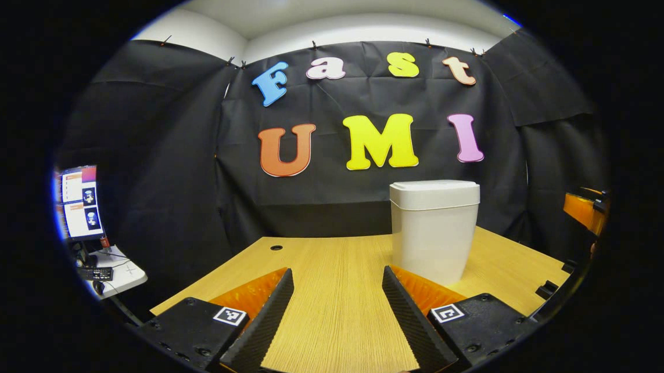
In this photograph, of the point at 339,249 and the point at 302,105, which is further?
the point at 302,105

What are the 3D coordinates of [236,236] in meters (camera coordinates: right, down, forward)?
(-0.539, 0.311, 0.904)

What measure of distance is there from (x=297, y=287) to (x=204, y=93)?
115.8 centimetres

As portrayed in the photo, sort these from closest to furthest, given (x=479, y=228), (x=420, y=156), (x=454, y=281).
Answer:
(x=454, y=281)
(x=479, y=228)
(x=420, y=156)

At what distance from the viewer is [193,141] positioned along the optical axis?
0.737 metres

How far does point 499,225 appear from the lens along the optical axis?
2.181ft

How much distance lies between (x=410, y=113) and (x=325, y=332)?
1019 mm

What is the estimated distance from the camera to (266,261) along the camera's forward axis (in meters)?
0.541

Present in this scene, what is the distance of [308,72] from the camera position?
0.863 meters

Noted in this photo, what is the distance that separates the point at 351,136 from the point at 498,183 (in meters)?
0.830

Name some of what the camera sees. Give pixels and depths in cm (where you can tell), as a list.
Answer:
- wooden desk [330, 305]: 31.1 cm
- small white side table [115, 263]
- white garbage bin [433, 235]: 30.2 cm
- monitor [79, 201]

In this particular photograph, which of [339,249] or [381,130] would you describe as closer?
[339,249]

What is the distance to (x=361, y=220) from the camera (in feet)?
2.681

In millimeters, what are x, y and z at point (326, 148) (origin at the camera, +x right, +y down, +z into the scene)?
(-28, -201, 855)

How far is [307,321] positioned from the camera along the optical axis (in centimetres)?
26.0

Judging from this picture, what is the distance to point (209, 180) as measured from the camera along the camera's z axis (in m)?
0.835

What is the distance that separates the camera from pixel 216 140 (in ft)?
2.862

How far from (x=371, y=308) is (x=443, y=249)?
0.652ft
